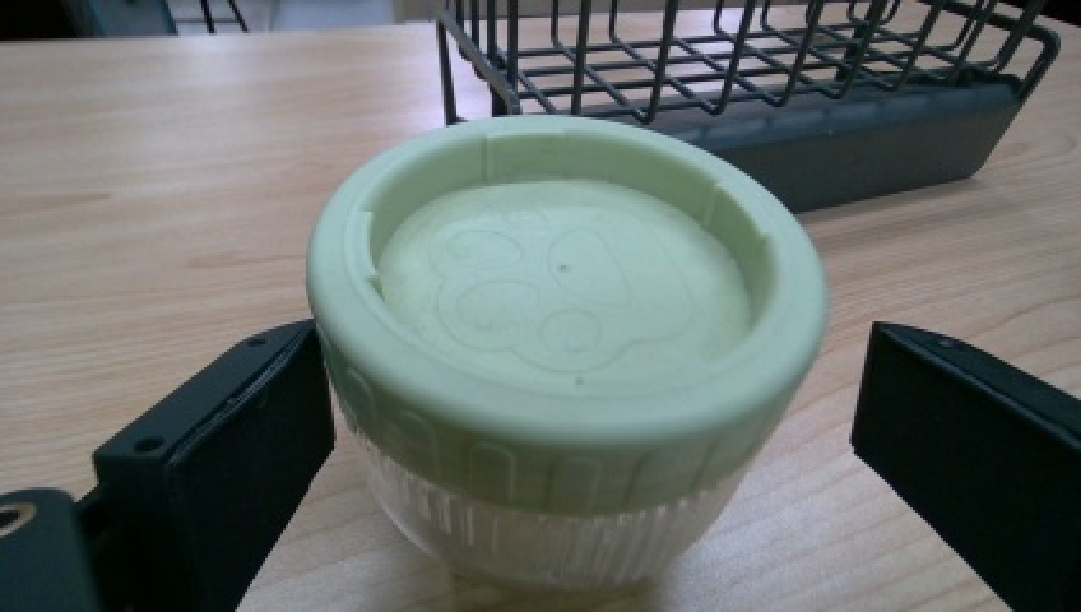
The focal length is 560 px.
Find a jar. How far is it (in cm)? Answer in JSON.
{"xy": [569, 281], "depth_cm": 9.3}
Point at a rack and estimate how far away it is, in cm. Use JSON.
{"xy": [857, 108], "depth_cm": 20.8}
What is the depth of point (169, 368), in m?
0.155
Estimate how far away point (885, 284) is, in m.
0.196
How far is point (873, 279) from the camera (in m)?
0.198
